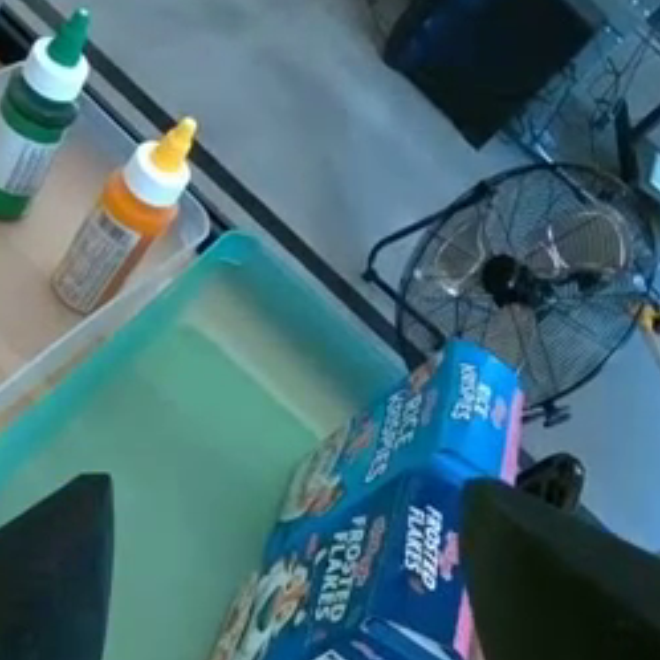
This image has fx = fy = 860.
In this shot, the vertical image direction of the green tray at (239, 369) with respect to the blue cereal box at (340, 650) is up.
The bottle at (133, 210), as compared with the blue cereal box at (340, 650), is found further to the left in the image.
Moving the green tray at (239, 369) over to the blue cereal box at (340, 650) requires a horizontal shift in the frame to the right.
